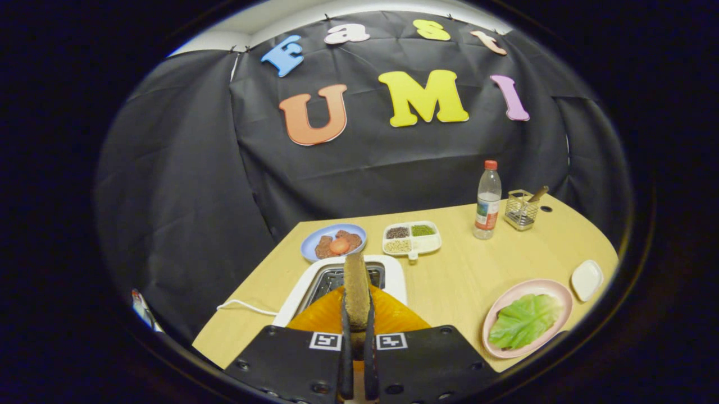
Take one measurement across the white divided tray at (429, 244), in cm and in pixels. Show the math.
True size ≈ 16.7 cm
Opposite edges: (382, 243), (441, 238)
Size in the image = √((441 − 382)² + (243 − 238)²) = 59 px
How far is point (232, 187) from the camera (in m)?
0.62
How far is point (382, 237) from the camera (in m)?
0.56
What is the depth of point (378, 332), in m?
0.07
